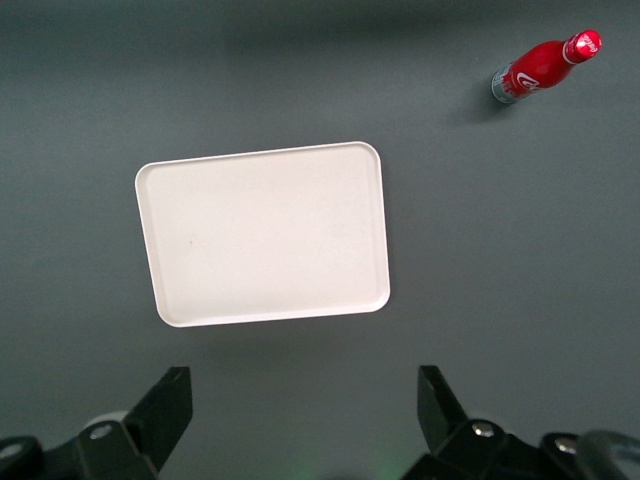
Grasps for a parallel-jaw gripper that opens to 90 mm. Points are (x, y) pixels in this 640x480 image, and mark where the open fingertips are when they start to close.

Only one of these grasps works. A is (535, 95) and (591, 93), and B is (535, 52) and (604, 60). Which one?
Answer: B

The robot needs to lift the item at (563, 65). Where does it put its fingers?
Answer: [[555, 34], [573, 77]]

